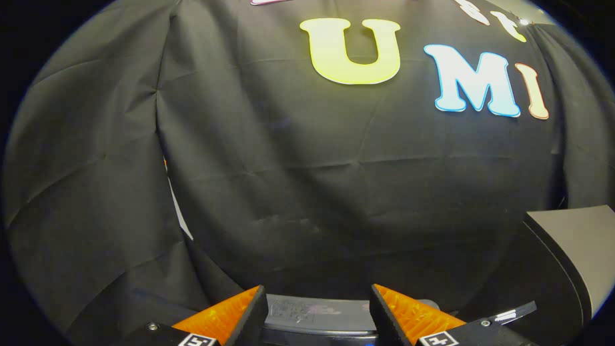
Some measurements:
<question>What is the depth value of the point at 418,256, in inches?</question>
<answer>~27.3 inches</answer>
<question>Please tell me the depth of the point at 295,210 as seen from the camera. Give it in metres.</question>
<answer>~0.682 metres</answer>
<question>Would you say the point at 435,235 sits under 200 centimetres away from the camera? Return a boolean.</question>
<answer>true</answer>
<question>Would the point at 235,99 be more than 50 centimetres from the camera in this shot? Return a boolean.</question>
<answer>true</answer>
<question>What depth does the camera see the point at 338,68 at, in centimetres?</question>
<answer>~60.7 centimetres</answer>
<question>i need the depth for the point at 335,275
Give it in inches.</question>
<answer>~28.5 inches</answer>
